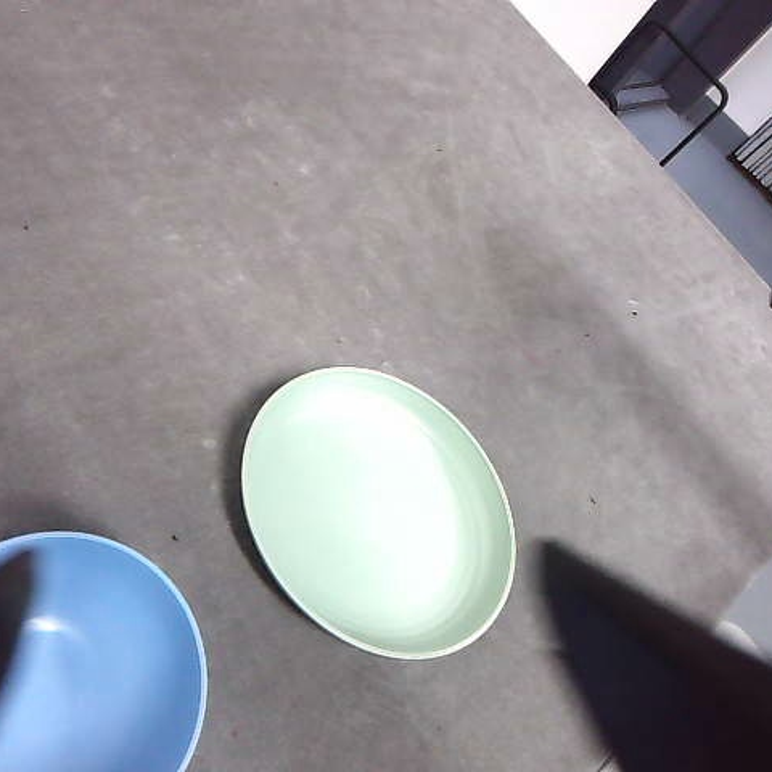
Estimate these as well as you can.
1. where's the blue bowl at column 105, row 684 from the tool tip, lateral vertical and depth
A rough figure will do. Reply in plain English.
Move 9 cm left, 20 cm down and 19 cm forward.
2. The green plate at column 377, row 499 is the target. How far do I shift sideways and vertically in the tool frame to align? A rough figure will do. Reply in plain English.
The alignment correction needed for the green plate at column 377, row 499 in gripper coordinates is 6 cm right and 18 cm down.
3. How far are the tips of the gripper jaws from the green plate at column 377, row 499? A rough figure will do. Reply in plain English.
roughly 38 cm
